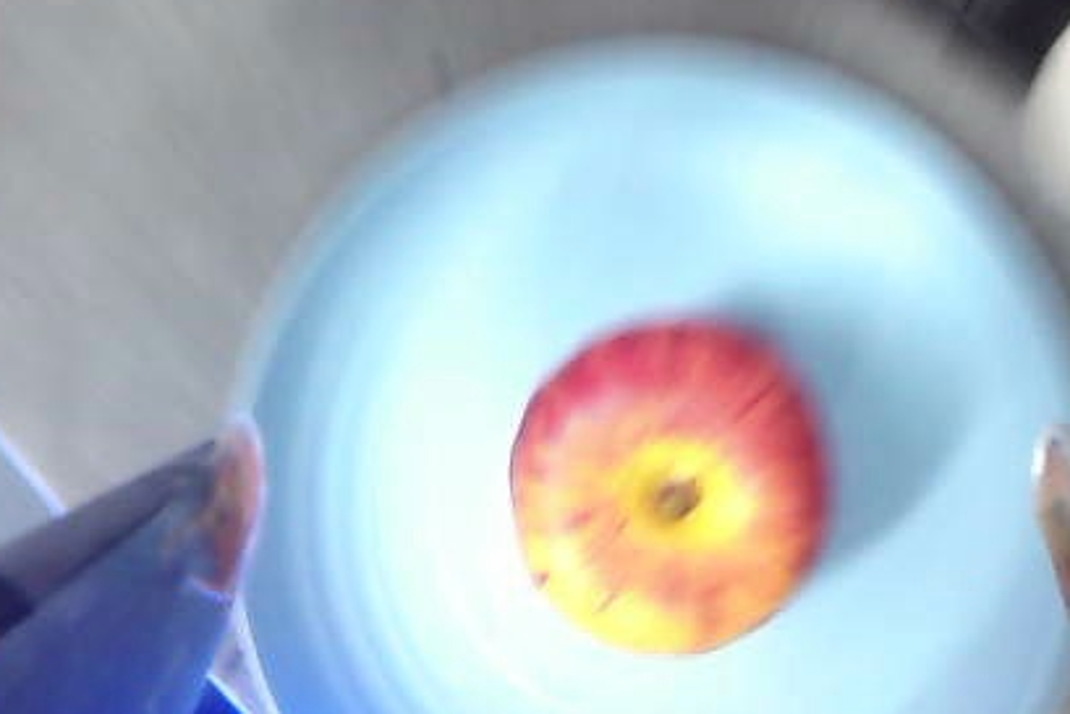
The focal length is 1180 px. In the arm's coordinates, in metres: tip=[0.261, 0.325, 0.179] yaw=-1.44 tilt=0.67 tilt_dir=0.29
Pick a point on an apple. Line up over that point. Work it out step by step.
Apple: at (671, 485)
Spot straight below the gripper: (726, 525)
Gap right in the image ≈ -0.007 m
Gap up in the image ≈ 0.005 m
Image right, in the arm's axes = (cos(yaw), sin(yaw)) = (cos(-1.44), sin(-1.44)) = (0.130, -0.991)
Image up, in the arm's axes = (-sin(yaw), cos(yaw)) = (0.991, 0.130)
Move = gap right · image right + gap up · image up = -0.007 · (0.130, -0.991) + 0.005 · (0.991, 0.130) = (0.004, 0.008) m
New position = tip + move = (0.261, 0.325) + (0.004, 0.008) = (0.265, 0.333) m
Length of the move = √(0.004² + 0.008²) = 0.009 m
Lined up before the move (within 0.02 m)? 0.009 < 0.02, so yes
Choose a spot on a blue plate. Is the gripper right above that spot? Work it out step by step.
Blue plate: at (608, 184)
Spot straight below the gripper: (726, 525)
Gap right in the image ≈ -0.028 m
Gap up in the image ≈ 0.084 m
Image right, in the arm's axes = (cos(yaw), sin(yaw)) = (cos(-1.44), sin(-1.44)) = (0.130, -0.991)
Image up, in the arm's axes = (-sin(yaw), cos(yaw)) = (0.991, 0.130)
Move = gap right · image right + gap up · image up = -0.028 · (0.130, -0.991) + 0.084 · (0.991, 0.130) = (0.080, 0.039) m
New position = tip + move = (0.261, 0.325) + (0.080, 0.039) = (0.341, 0.364) m
Length of the move = √(0.080² + 0.039²) = 0.089 m
Lined up (within 0.02 m)? 0.089 ≥ 0.02, so no
